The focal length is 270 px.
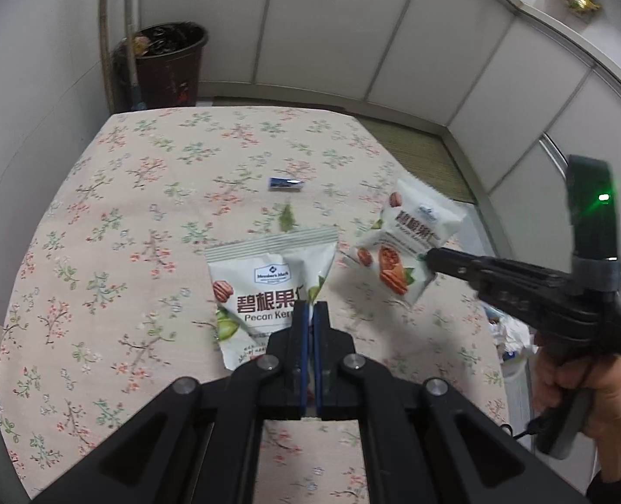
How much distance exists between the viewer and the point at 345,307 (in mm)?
269

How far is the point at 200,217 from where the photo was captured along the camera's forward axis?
0.910 ft

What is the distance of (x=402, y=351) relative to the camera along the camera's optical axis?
258 millimetres

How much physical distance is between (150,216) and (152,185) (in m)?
0.043

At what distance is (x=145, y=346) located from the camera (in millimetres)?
200

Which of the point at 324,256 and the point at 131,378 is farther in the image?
the point at 131,378

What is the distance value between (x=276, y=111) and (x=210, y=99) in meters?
0.538

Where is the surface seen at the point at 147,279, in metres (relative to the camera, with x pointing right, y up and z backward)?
(-0.162, -0.028, -0.230)

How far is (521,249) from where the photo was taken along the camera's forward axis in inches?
24.79

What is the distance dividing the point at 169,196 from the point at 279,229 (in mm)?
137

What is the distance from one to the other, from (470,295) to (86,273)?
1.544 ft

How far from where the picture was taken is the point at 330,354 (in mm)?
87

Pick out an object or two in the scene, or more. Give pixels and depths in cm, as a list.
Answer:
- small blue wrapper [285, 183]: 32.2 cm
- floral tablecloth [126, 230]: 24.5 cm
- green scrap [285, 218]: 30.3 cm
- white pecan snack packet [264, 282]: 13.7 cm
- dark brown trash bin [169, 63]: 43.5 cm

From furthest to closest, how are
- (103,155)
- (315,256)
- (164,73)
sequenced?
(164,73)
(103,155)
(315,256)

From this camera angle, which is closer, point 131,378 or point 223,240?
point 131,378

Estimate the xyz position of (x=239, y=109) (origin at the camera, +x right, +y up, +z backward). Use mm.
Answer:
(-116, 233, -382)

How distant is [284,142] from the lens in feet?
1.202

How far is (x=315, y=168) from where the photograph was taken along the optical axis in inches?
13.97
